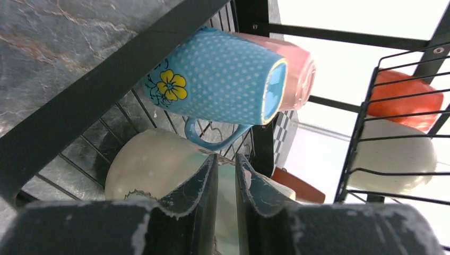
<question>Centring the round cream ceramic mug horizontally in the frame: does it need to travel right or left?</question>
<answer>Right.</answer>
<question>In the camera's frame, what displacement brings the yellow flower near (x=172, y=85) to where the round cream ceramic mug near (x=148, y=170) is? Give left/right, up/down and forward/back. A rough figure will do.</question>
<answer>Left: 2 centimetres, down: 7 centimetres, forward: 0 centimetres.</answer>
<question>With the gripper camera view in mind, would the yellow flower be narrower than 1.3 centimetres? (yes/no)</question>
<answer>No.</answer>
